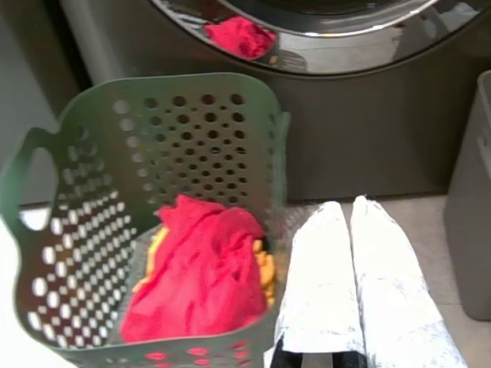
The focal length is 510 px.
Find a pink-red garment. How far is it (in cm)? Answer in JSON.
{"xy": [239, 36], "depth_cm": 65.2}
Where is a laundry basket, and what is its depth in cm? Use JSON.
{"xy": [163, 138], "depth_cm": 74.8}
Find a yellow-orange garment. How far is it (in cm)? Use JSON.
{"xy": [267, 268], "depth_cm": 73.6}
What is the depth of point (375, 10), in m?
0.649
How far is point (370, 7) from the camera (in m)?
0.647
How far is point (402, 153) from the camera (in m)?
0.843
